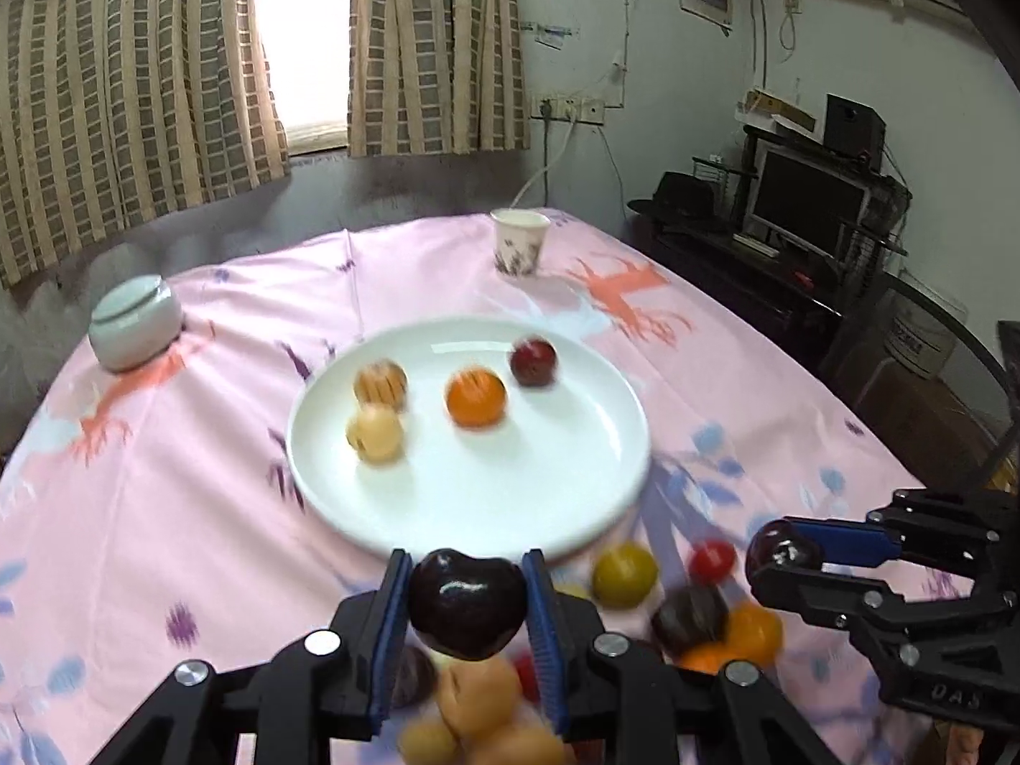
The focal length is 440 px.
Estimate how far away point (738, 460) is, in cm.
30.4
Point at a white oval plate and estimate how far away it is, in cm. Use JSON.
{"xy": [542, 480], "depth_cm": 29.5}
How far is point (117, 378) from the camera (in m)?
0.422
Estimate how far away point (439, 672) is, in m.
0.199
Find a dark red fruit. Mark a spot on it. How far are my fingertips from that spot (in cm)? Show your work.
Where the fingertips would meet: at (463, 563), depth ~ 13.1 cm
Dark red fruit: at (534, 360), depth ~ 34.6 cm
Forward = object depth - fingertip depth = 34.6 - 13.1 = 21.5 cm
Right of the fingertips ~ 5.6 cm
Down from the fingertips ~ -10.5 cm
Distance = sqrt(forward**2 + right**2 + down**2) = sqrt(21.5**2 + 5.6**2 + (-10.5)**2) = 24.6 cm
